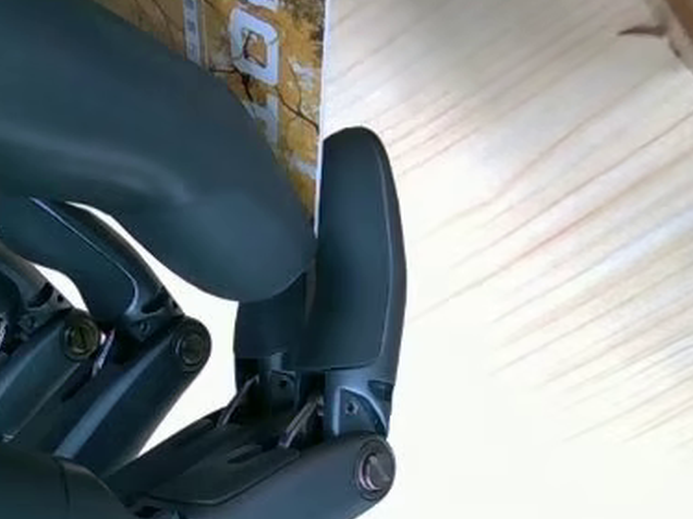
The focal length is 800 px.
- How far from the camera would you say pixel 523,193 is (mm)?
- 207 millimeters
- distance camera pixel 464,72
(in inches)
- 7.6 inches
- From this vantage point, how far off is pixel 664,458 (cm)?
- 24.9 centimeters
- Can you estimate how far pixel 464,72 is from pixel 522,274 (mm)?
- 58 millimeters
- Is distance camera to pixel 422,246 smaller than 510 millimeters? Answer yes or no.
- yes
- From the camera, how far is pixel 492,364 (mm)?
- 235 millimeters
